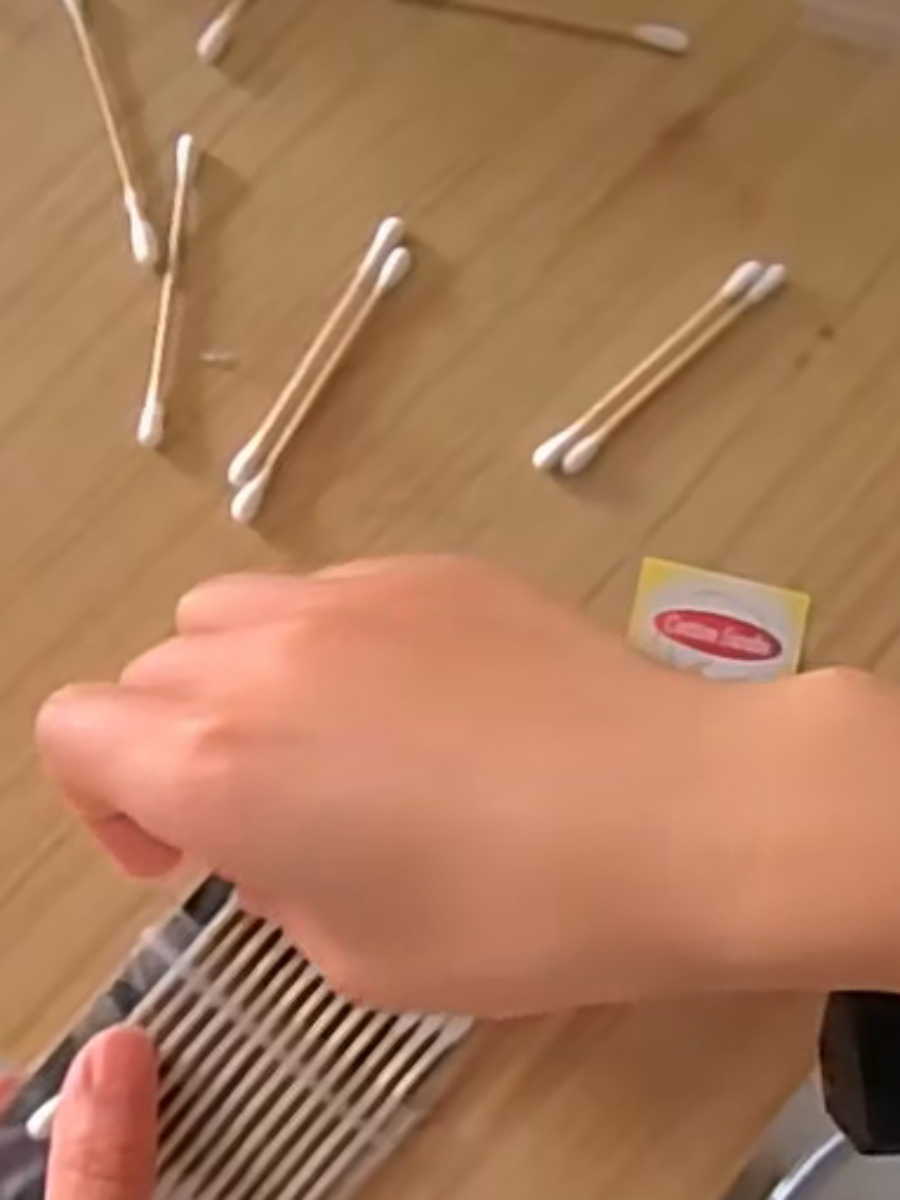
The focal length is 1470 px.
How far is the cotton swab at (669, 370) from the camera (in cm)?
33.3
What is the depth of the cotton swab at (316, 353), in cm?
32.3
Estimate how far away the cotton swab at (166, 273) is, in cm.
32.0
